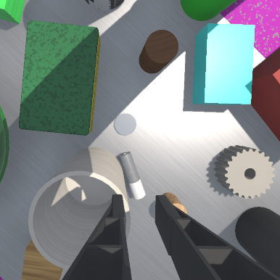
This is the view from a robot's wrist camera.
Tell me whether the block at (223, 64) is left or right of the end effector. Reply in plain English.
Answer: For the block at (223, 64), it's right.
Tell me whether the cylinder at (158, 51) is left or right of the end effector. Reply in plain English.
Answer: For the cylinder at (158, 51), it's right.
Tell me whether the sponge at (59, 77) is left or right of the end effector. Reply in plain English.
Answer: For the sponge at (59, 77), it's left.
